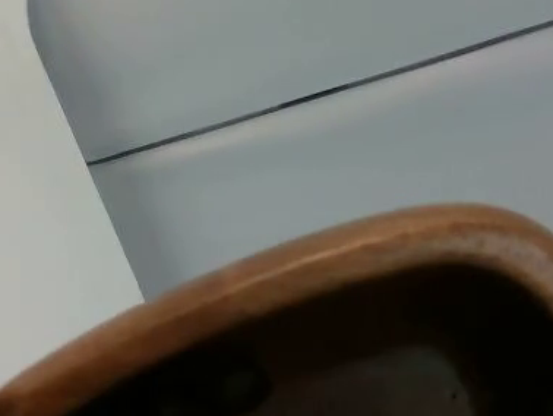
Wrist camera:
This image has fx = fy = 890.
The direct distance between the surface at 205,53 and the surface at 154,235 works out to 131 millimeters.
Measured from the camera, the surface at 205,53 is 528 millimeters away.
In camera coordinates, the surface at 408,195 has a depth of 522 millimeters.
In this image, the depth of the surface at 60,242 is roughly 517 millimeters.
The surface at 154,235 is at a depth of 589 millimeters.
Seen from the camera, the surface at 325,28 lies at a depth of 500 millimeters.
